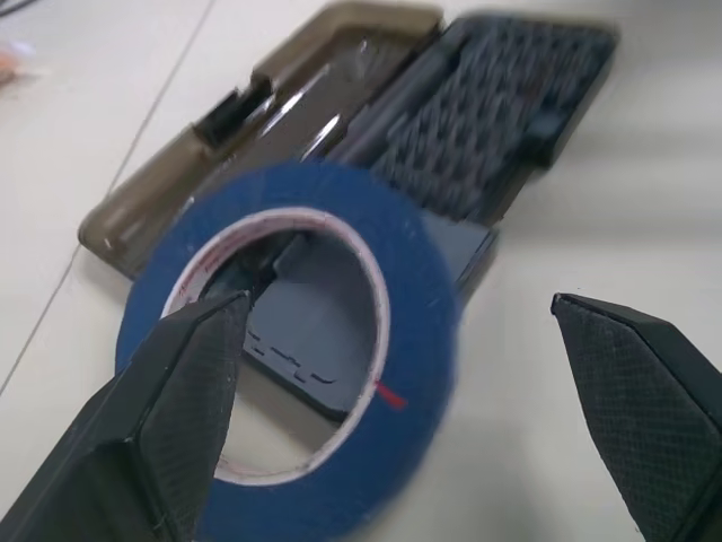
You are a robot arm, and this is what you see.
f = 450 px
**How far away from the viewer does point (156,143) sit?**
24.6 cm

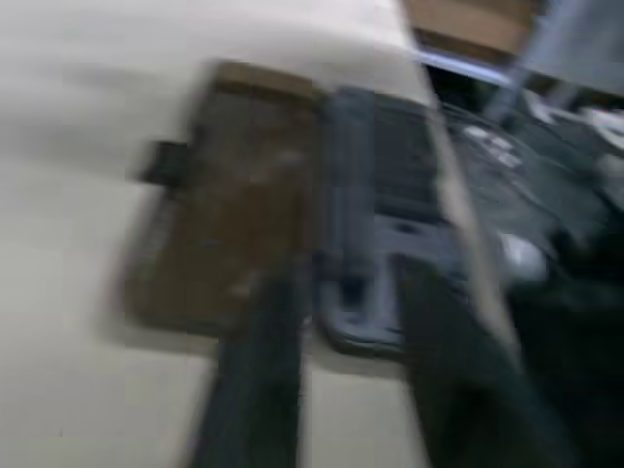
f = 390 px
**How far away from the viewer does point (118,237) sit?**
17.3 cm

